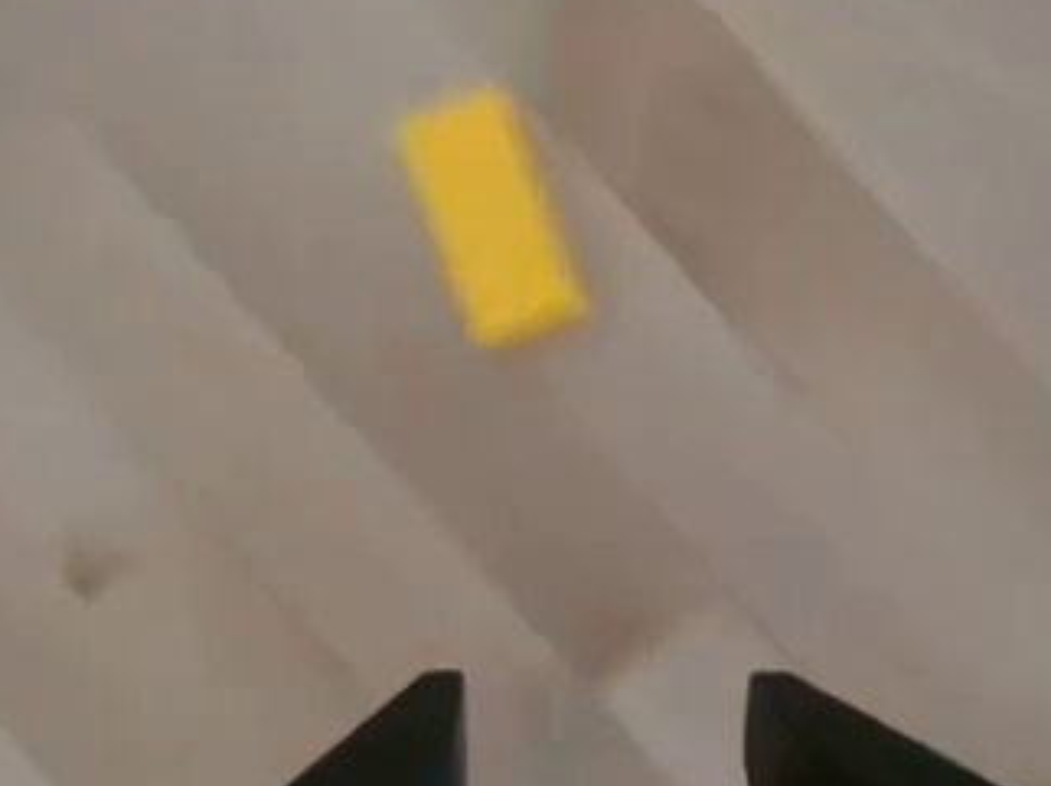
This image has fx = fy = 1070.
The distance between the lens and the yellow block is 26.6 centimeters.
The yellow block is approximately 3.2 centimeters in width.
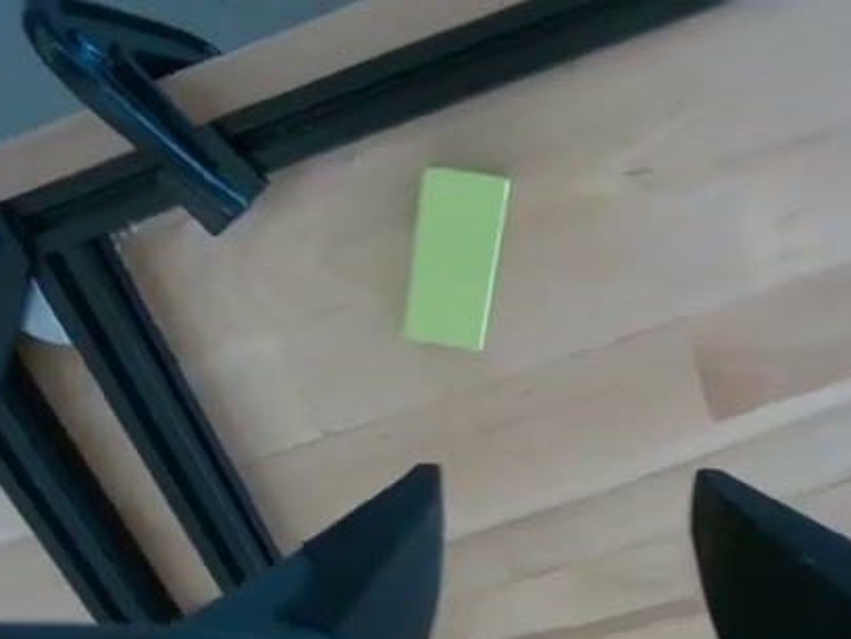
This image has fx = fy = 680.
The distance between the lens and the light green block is 23.2 centimeters.
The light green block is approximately 2.9 centimeters in width.
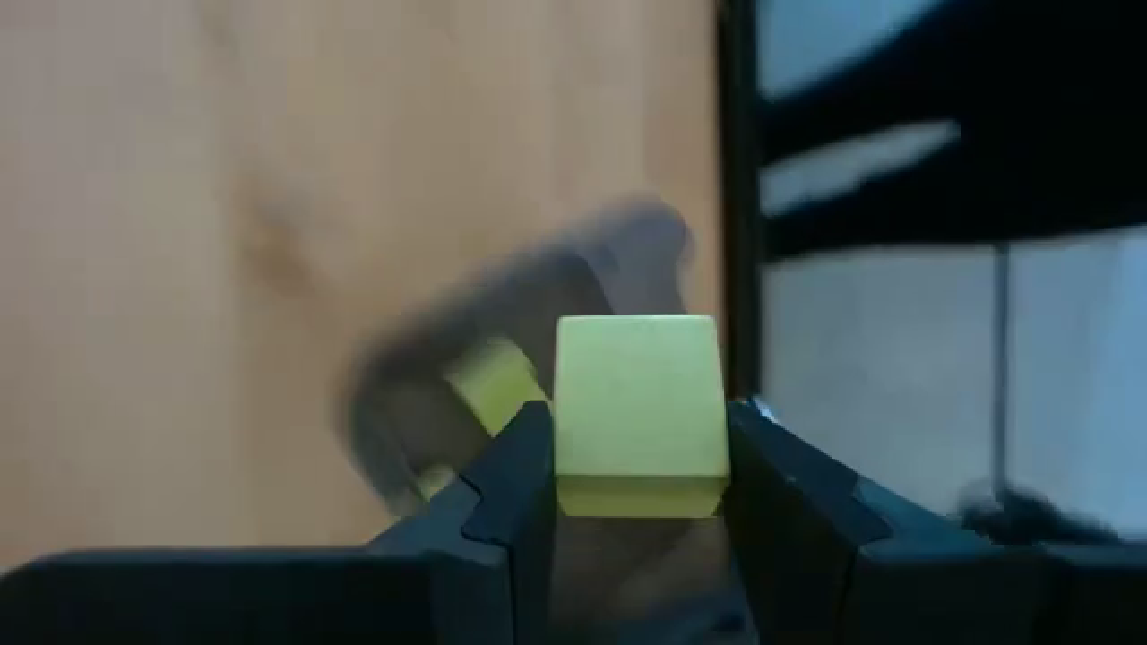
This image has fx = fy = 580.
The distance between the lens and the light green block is 9.7 centimeters.
